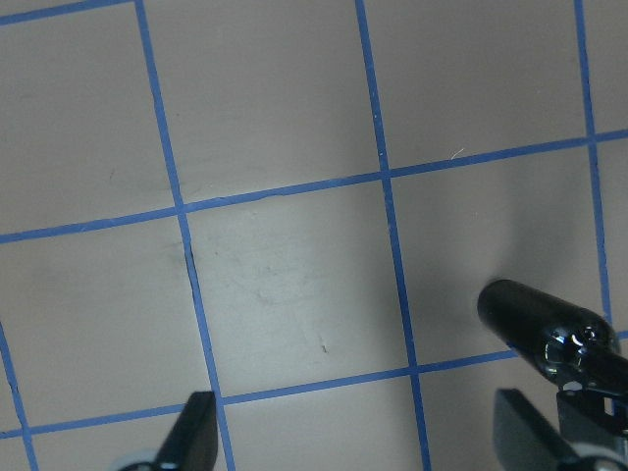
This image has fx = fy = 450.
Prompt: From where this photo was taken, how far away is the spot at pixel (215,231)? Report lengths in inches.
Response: approx. 20.8 in

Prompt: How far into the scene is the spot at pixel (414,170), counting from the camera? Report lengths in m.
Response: approx. 0.524 m

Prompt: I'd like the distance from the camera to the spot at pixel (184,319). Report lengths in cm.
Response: approx. 54.0 cm

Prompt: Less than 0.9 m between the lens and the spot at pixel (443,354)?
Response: yes

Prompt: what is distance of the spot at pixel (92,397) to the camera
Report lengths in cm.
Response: approx. 54.9 cm

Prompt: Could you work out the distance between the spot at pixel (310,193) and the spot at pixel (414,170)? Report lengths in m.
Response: approx. 0.123 m

